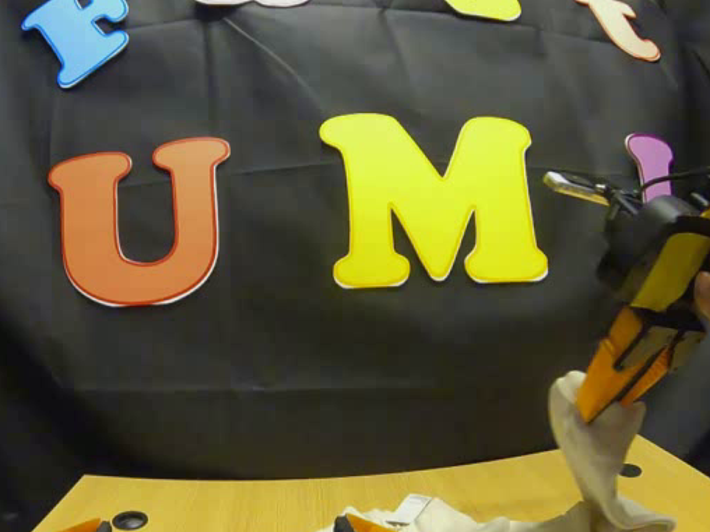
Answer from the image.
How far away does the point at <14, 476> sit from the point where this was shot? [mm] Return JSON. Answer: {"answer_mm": 580}
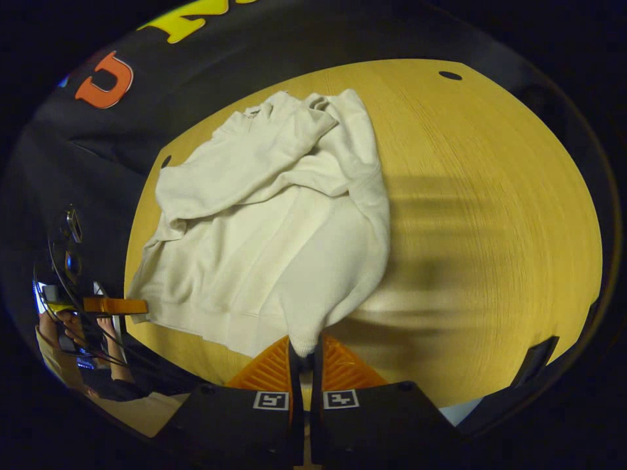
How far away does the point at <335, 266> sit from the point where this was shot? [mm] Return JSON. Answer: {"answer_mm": 160}
